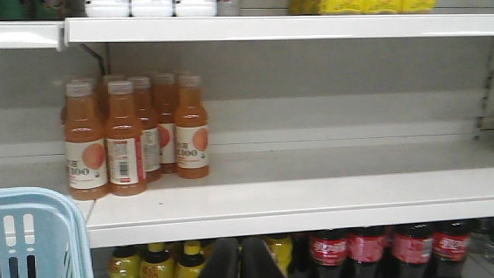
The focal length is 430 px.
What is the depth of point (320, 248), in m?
0.892
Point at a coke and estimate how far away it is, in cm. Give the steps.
Pixel: (329, 242)
Opposite edges: (310, 265), (341, 267)
Apparent span = √((341 - 310)² + (267 - 265)²) = 31 px
True span ≈ 6.5 cm
Depth = focal length · true span / apparent span = 430 · 6.5 / 31 = 90.2 cm
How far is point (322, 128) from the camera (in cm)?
102.7
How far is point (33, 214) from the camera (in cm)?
40.2
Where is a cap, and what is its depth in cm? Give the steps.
Pixel: (120, 86)
Opposite edges: (108, 87), (132, 87)
Apparent span = 132 - 108 = 24 px
True span ≈ 3.8 cm
Depth = focal length · true span / apparent span = 430 · 3.8 / 24 = 68.1 cm
